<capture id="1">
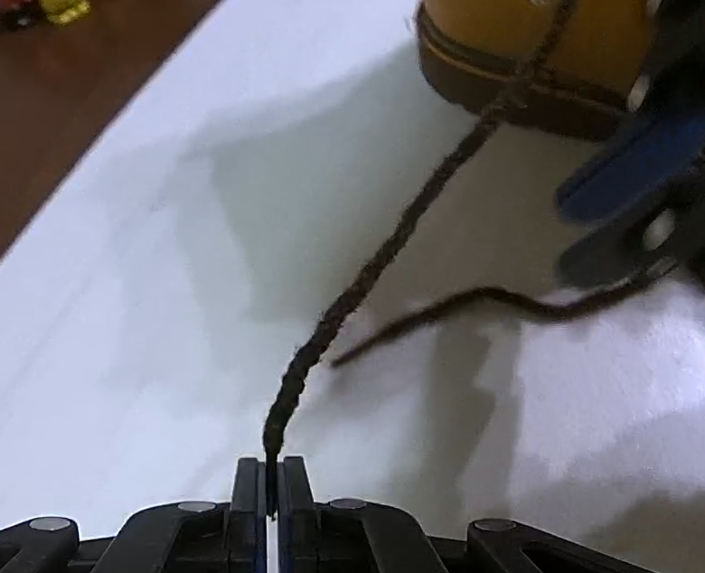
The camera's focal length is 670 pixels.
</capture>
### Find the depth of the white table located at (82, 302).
28.9 centimetres.

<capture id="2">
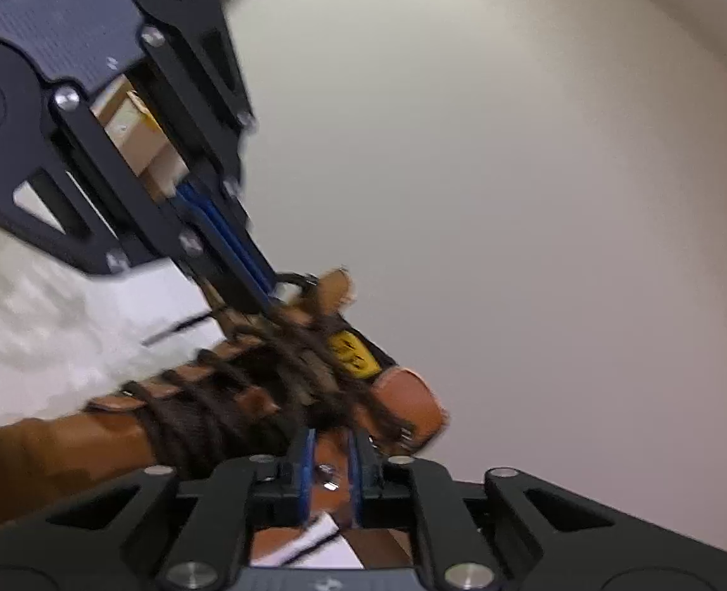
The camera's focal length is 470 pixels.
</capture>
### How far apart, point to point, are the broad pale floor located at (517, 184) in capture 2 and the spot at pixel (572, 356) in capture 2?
67.9 centimetres.

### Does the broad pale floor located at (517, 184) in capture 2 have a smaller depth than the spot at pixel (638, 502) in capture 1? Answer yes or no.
No.

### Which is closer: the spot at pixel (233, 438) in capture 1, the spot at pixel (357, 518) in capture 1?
The spot at pixel (357, 518) in capture 1.

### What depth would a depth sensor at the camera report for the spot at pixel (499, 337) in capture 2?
172.2 centimetres.

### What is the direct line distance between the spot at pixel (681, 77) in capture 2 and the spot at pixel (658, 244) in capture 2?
75.1 centimetres.

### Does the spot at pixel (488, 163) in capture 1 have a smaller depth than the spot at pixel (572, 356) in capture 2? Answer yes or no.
Yes.

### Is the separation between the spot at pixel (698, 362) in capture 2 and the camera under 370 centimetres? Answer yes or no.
Yes.

